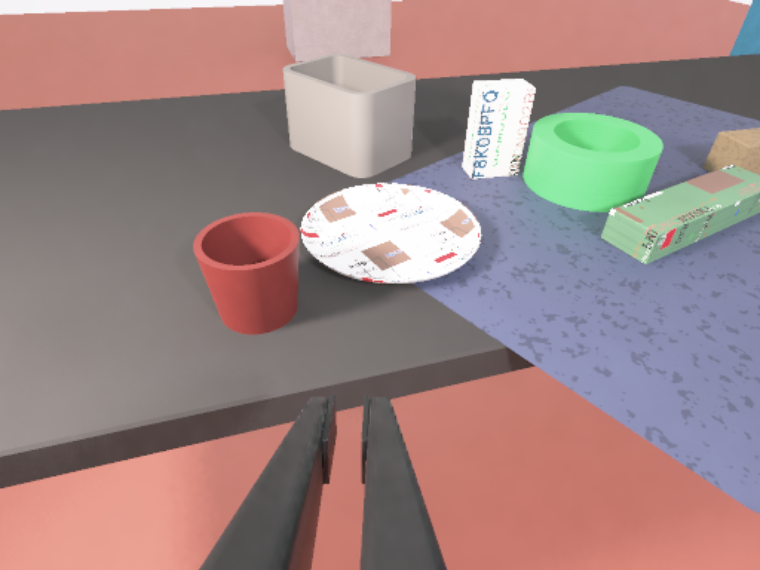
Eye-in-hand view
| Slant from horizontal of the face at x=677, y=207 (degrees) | 0 |
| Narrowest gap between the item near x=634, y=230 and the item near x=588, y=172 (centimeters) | 2 |
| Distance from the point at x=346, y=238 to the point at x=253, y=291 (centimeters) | 12 |
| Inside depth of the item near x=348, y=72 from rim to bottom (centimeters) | 7 |
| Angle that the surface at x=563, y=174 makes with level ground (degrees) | 90 |
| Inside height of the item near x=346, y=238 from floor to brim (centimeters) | 1 |
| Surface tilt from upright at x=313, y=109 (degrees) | 0 |
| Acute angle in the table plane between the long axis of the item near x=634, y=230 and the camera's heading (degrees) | 58 |
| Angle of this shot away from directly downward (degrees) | 51 |
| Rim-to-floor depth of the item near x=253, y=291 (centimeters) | 5 |
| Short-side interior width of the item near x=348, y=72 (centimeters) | 7 |
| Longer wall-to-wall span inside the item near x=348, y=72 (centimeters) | 10 |
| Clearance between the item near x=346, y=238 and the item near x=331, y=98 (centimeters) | 4 |
